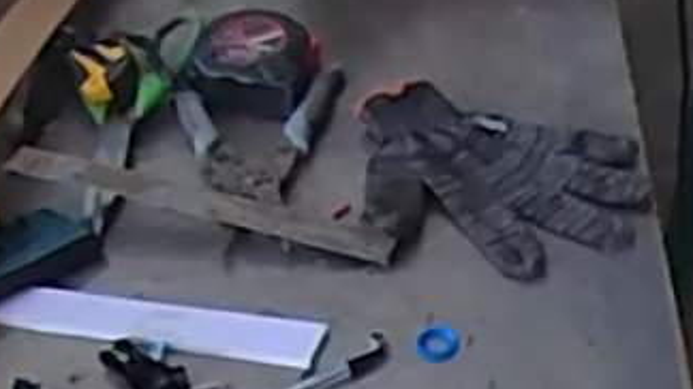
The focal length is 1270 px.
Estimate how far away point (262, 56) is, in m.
0.87
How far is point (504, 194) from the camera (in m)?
0.79
